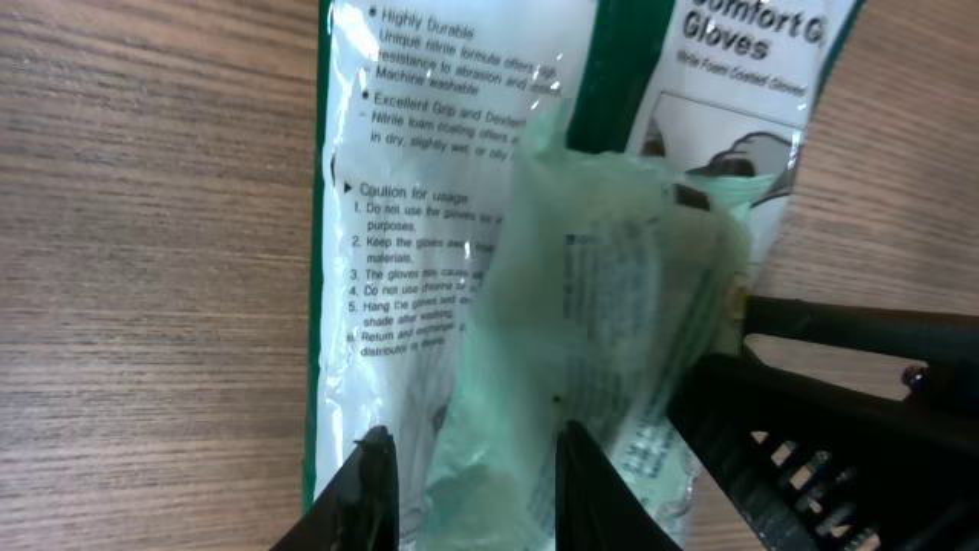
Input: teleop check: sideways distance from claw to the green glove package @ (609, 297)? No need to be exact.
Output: 2 cm to the right.
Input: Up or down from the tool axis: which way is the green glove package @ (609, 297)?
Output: Up.
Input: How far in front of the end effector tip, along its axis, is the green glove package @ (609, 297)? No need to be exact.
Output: Approx. 1 cm.
